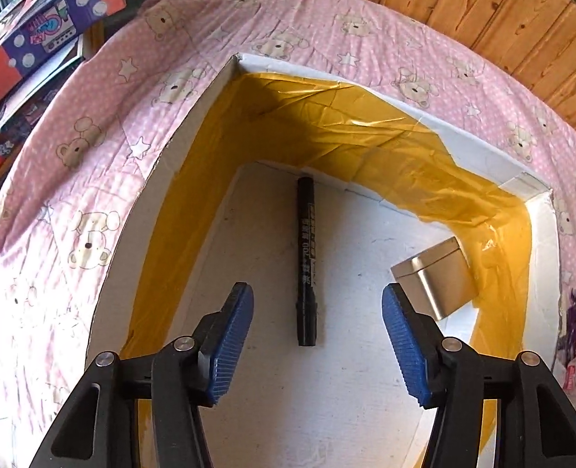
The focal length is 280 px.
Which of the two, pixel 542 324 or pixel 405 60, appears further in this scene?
pixel 405 60

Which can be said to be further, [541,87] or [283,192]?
[541,87]

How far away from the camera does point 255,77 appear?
0.140 meters

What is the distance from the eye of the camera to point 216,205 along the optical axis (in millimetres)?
209

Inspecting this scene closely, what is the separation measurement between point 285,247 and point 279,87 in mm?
123

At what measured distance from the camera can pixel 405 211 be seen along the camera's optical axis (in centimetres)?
23.7

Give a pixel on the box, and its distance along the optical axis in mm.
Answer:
(541, 232), 133 mm

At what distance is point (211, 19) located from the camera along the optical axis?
0.944 ft

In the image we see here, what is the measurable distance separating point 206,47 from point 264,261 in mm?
270

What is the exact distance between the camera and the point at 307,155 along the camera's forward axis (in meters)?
0.205

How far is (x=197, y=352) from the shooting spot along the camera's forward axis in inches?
3.00

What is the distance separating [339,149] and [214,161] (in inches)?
3.30

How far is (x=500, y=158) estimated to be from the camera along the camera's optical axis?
0.130m

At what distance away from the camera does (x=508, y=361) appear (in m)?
0.062

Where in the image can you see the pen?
(306, 259)

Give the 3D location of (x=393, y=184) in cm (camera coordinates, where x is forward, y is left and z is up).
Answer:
(20.6, -8.1, 3.8)

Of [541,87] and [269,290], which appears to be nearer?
[269,290]

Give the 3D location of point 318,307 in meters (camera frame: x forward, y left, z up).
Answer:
(0.216, -0.023, -0.058)

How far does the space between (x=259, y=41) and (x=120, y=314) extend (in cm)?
33.1
